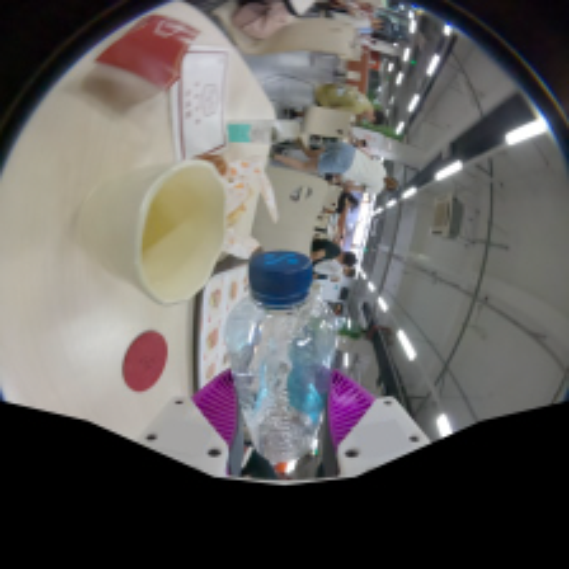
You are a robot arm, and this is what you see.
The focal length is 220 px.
**How much distance separates the camera from the point at (x=438, y=349)? [feet] Return JSON.**
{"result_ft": 11.0}

**how far away is the point at (x=214, y=273) from the camera in this shot
[feet] Return JSON.**
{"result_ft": 1.2}

**Compared with the point at (x=288, y=107), is the point at (x=156, y=382) closer to the camera? Return JSON.**
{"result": true}

**distance camera the point at (x=318, y=118)
[feet] Return JSON.**
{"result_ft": 5.3}

**Check if the point at (x=262, y=217) is closer to camera than the point at (x=412, y=336). Return JSON.**
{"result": true}

